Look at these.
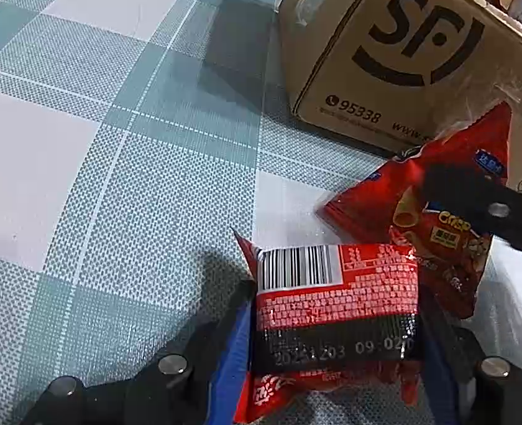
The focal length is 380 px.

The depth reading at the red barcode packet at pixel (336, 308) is 103 mm.
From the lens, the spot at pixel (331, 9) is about 158 mm away.
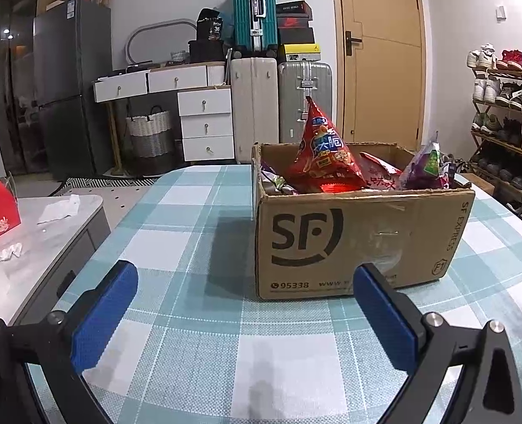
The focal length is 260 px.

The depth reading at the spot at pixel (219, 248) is 291 mm.
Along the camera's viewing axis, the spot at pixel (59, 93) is 1407 mm out.
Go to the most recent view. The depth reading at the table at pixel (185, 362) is 162 mm.
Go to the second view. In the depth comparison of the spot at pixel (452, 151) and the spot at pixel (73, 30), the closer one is the spot at pixel (73, 30).
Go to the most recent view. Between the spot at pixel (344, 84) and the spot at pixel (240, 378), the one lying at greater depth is the spot at pixel (344, 84).
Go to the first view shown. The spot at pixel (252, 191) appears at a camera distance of 162 mm.
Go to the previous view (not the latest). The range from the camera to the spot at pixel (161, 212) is 139 mm.
